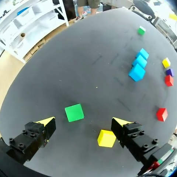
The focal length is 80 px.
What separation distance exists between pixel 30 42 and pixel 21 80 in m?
1.262

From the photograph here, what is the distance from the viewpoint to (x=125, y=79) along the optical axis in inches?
7.29

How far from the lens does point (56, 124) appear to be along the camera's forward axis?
0.160 meters

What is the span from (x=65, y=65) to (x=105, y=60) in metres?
0.105

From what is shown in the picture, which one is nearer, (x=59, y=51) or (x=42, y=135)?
(x=42, y=135)

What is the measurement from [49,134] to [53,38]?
0.281 meters

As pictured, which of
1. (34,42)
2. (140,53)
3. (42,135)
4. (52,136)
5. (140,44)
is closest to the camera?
(42,135)

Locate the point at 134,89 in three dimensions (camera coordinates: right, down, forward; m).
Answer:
(0.122, 0.001, 0.180)

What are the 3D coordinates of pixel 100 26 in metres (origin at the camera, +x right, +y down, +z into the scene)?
(0.050, -0.239, 0.226)

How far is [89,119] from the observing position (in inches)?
6.50

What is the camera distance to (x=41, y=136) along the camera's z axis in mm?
57

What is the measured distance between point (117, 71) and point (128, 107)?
9.6 centimetres

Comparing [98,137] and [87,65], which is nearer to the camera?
[98,137]

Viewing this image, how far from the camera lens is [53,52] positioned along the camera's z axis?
200 mm

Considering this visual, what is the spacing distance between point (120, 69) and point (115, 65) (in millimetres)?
19

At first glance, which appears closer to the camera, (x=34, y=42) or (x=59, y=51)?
(x=59, y=51)

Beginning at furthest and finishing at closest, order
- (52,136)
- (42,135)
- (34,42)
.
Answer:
(34,42), (52,136), (42,135)

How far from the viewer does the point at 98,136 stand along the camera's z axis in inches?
6.12

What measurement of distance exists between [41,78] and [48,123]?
5.81 inches

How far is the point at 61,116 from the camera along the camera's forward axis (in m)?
0.165

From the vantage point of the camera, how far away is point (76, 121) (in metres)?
0.164

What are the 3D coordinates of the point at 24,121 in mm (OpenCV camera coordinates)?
(-190, 100, 156)

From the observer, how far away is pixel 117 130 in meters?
0.084
